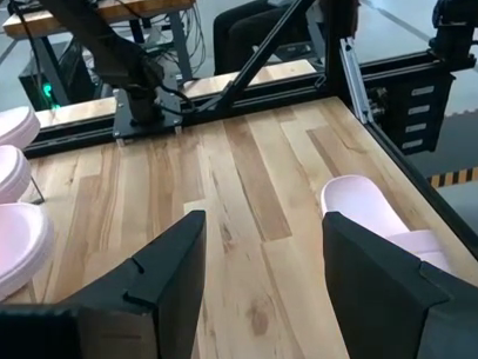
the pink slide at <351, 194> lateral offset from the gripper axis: right 13.8 cm
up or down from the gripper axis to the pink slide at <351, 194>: down
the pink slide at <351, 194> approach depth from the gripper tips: 34.9 cm
